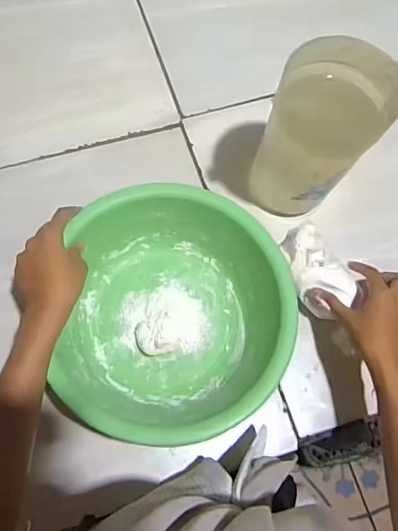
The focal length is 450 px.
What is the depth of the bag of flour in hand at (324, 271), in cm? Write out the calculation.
Opposite edges: (287, 233), (350, 307)
True size ≈ 12.9 cm
Apparent size = √((350 − 287)² + (307 − 233)²) = 97 px
Distance = focal length × true size ÷ apparent size = 450 × 12.9 ÷ 97 = 59.8 cm
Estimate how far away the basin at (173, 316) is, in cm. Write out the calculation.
Opposite edges: (171, 183), (171, 447)
True size ≈ 32.9 cm
Apparent size = 447 − 183 = 264 px
Distance = focal length × true size ÷ apparent size = 450 × 32.9 ÷ 264 = 56.1 cm
